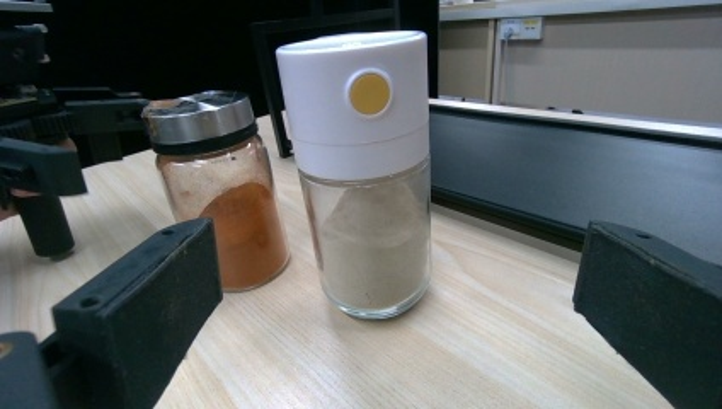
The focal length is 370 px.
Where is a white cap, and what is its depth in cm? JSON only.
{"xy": [353, 91], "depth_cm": 13.5}
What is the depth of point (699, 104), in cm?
116.9
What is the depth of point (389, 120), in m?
0.143
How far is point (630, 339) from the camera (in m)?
0.078
